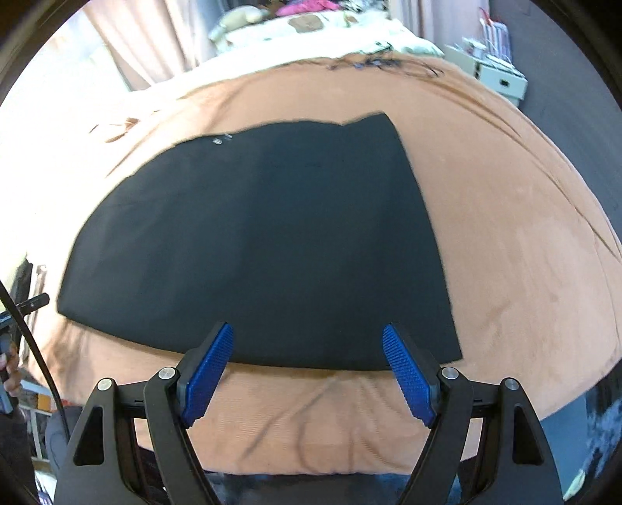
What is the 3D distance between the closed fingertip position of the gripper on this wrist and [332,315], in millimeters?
59

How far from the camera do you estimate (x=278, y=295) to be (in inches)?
7.65

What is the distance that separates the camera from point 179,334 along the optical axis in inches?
7.31

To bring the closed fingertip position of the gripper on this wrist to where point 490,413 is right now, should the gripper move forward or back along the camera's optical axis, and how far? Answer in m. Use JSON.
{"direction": "back", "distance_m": 0.076}

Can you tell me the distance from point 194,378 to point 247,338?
115 millimetres

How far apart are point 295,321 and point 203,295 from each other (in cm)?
8.5

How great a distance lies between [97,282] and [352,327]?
295 millimetres

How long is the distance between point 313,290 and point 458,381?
140 mm

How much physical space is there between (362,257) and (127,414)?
195 mm

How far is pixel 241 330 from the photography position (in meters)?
0.184

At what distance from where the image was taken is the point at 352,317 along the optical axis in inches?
7.23

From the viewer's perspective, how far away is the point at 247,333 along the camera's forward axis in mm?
182

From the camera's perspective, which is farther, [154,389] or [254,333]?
[254,333]

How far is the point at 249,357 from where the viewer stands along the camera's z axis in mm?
174

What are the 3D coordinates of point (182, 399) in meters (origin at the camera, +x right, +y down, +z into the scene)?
(-0.039, 0.043, 0.059)

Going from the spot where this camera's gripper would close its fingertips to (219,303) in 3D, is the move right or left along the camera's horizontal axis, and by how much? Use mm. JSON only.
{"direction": "left", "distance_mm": 75}

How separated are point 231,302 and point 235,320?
0.053 ft

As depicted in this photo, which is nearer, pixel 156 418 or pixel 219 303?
pixel 156 418

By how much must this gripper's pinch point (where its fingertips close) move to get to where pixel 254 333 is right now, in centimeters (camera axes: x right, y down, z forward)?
(-4.2, 2.1, 5.3)

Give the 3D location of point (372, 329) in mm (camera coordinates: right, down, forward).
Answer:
(50, 54, 179)

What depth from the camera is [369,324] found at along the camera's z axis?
181 millimetres

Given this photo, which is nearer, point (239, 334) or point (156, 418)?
point (156, 418)

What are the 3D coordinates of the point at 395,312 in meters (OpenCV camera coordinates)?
(0.071, 0.043, 0.185)

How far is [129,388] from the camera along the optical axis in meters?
0.061

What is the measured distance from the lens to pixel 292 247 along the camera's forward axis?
21.3 cm
